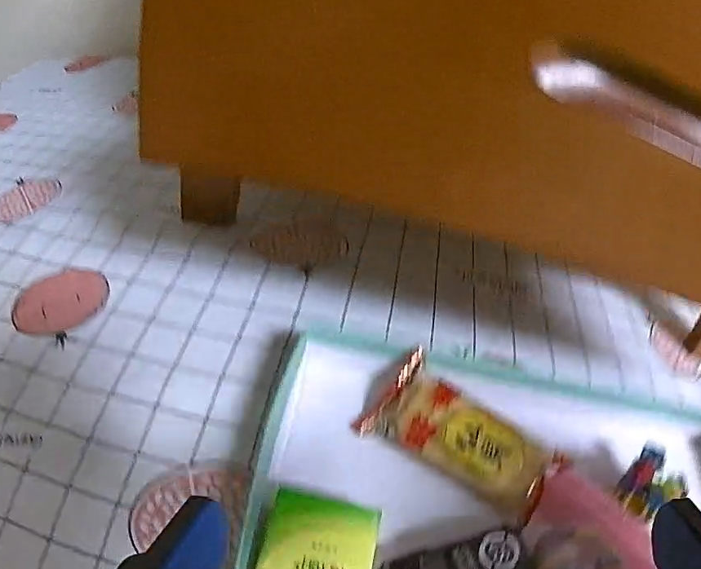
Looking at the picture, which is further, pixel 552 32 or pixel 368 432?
pixel 368 432

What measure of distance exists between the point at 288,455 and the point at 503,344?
17.0 centimetres

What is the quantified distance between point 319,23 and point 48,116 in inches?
20.02

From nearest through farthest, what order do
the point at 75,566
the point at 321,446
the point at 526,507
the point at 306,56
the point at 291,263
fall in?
the point at 306,56 < the point at 75,566 < the point at 526,507 < the point at 321,446 < the point at 291,263

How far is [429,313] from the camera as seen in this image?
341 mm

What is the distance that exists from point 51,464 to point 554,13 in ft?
0.955

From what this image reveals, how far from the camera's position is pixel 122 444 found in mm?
233

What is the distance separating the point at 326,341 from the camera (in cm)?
27.7

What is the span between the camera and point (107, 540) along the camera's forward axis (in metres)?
0.193

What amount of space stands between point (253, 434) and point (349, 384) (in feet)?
0.207

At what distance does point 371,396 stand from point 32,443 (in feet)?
0.643

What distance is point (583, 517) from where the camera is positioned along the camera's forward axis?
8.34 inches

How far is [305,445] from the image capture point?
0.812 feet

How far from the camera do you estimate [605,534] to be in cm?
20.4

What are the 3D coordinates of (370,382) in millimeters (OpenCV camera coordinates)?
(11, 56, 283)

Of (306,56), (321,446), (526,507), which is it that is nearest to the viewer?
(306,56)

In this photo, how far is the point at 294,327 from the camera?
0.310 m

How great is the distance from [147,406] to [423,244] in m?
0.246

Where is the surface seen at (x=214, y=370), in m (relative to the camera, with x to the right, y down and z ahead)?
(-0.079, 0.047, 0.277)

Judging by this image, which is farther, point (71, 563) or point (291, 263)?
point (291, 263)

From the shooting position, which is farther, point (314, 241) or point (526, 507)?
point (314, 241)

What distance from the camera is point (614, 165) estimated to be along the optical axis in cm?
15.8

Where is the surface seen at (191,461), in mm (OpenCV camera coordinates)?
(-83, 86, 233)
